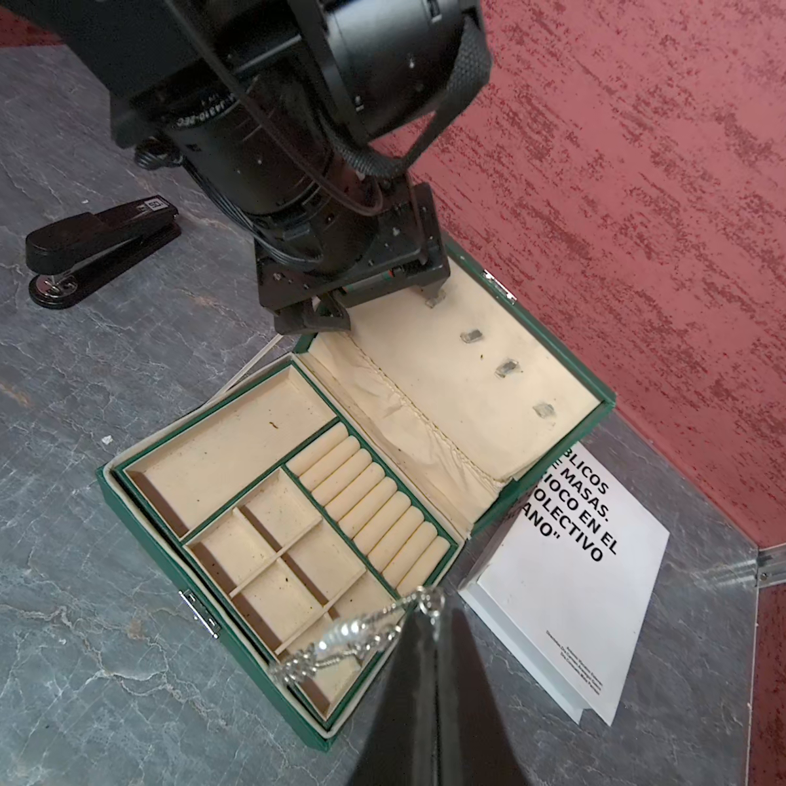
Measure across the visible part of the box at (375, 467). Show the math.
True span ≈ 30.3 cm
Edges: (200, 620), (540, 325)
Apparent span = sqrt((540 - 200)^2 + (620 - 325)^2) = 450 px
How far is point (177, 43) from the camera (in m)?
0.130
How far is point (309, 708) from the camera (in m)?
0.281
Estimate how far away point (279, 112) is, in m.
0.163
